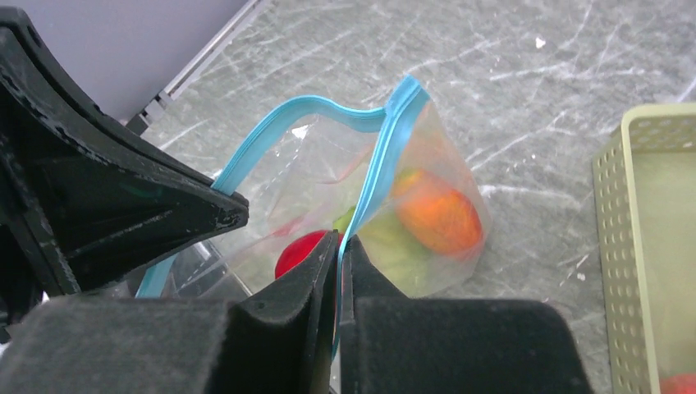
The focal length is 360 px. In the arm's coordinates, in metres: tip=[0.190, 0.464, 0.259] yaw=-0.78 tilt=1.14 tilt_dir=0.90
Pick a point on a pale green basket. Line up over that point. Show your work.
Pale green basket: at (643, 164)
Going straight down, the gripper lands at: (405, 270)
Error right in the picture ~ 0.239 m
Error up in the picture ~ 0.098 m
Picture right, in the arm's axes = (cos(yaw), sin(yaw)) = (cos(-0.78), sin(-0.78)) = (0.711, -0.703)
Picture up, in the arm's axes = (-sin(yaw), cos(yaw)) = (0.703, 0.711)
Move = error right * picture right + error up * picture up = 0.239 * (0.711, -0.703) + 0.098 * (0.703, 0.711) = (0.239, -0.098) m
Target = tip + move = (0.190, 0.464) + (0.239, -0.098) = (0.429, 0.366) m
Distance to move = sqrt(0.239**2 + (-0.098)**2) = 0.258 m
Lined up already (within 0.02 m)? 0.258 >= 0.02, so no
